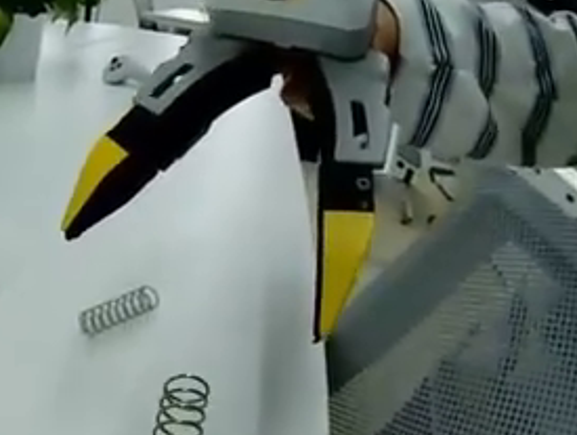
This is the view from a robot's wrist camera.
### please estimate depth for the point at (x=38, y=72)
~748 mm

### Now find how far the point at (x=150, y=167) is from the point at (x=215, y=373).
~123 mm

### If I'm looking through this camera, how far away is the point at (x=301, y=89)?
~240 mm

### distance the point at (x=355, y=204) and the point at (x=38, y=72)
~816 mm

### How far does the point at (x=267, y=28) lie from the point of view of this shot?
~199 mm

### Is it the case that the point at (x=355, y=204) lies farther from the camera than the point at (x=57, y=316)? Return a boolean.
False

### Estimate the camera's range to the point at (x=215, y=373).
~243 mm

### What's the distance between the point at (x=57, y=316) and the point at (x=301, y=89)?
~196 mm

